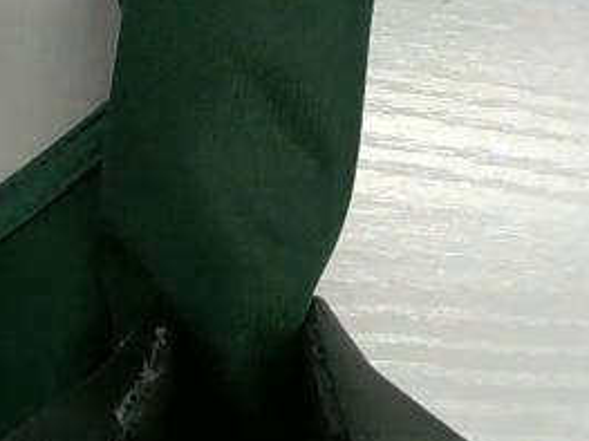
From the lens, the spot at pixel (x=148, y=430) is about 0.100 m away.
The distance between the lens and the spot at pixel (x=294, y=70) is 0.136 m.
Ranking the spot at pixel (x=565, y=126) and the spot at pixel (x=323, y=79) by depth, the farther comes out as the spot at pixel (x=565, y=126).
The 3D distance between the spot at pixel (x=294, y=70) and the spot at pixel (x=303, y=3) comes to 0.011 m.
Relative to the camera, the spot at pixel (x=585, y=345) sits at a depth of 0.174 m.
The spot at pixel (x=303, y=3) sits 0.136 m from the camera.
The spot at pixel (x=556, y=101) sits 0.174 m from the camera.
